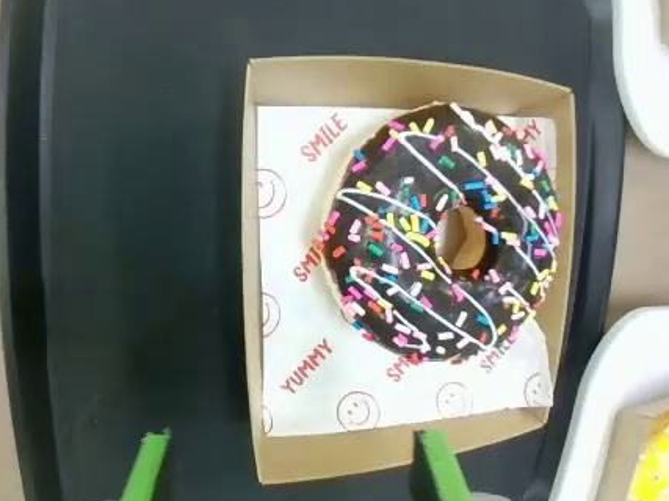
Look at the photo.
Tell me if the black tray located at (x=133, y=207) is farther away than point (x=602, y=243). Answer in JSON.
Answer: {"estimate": false}
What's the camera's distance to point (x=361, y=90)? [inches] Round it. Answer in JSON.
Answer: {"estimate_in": 7}
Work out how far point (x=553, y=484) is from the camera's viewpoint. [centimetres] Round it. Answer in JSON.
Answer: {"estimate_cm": 25}
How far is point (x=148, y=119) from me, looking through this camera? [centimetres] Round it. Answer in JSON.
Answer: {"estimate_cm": 18}
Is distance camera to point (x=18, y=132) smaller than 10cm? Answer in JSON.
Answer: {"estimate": false}
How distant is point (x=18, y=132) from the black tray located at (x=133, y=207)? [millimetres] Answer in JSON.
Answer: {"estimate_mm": 47}
